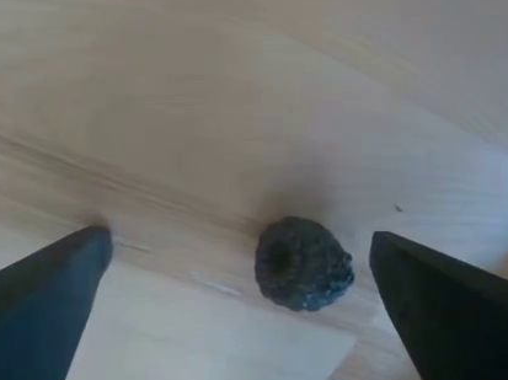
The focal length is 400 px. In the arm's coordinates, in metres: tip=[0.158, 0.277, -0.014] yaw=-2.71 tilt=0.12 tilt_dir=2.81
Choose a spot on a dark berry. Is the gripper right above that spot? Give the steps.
Dark berry: pixel (304, 262)
Going straight down, the gripper lands at: (239, 238)
Offset right in the picture: about 0.015 m
Offset up in the picture: about 0.000 m
Picture right, in the arm's axes = (cos(yaw), sin(yaw)) = (cos(-2.71), sin(-2.71)) = (-0.908, -0.418)
Picture up, in the arm's axes = (-sin(yaw), cos(yaw)) = (0.418, -0.908)
Move = offset right * picture right + offset up * picture up = 0.015 * (-0.908, -0.418) + 0.000 * (0.418, -0.908) = (-0.014, -0.006) m
New position = tip + move = (0.158, 0.277) + (-0.014, -0.006) = (0.144, 0.271) m
Distance to move = sqrt((-0.014)^2 + (-0.006)^2) = 0.015 m
Lined up (within 0.02 m)? 0.015 < 0.02, so yes
